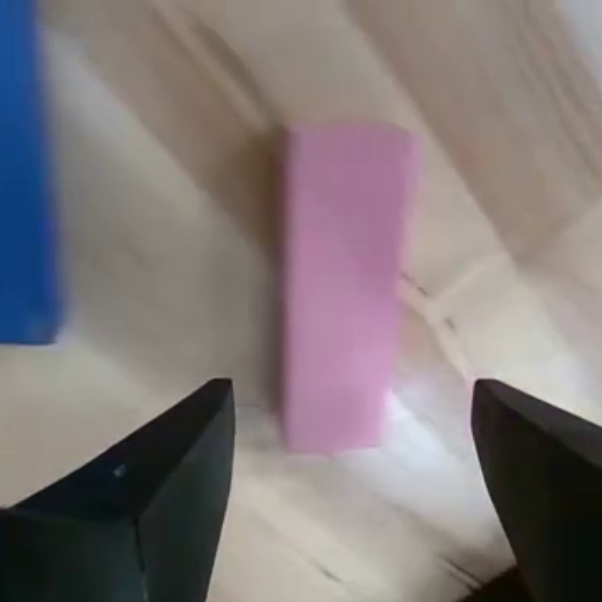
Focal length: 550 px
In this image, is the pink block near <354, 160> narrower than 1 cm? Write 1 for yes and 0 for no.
0
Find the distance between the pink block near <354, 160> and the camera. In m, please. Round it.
Maybe 0.12 m.
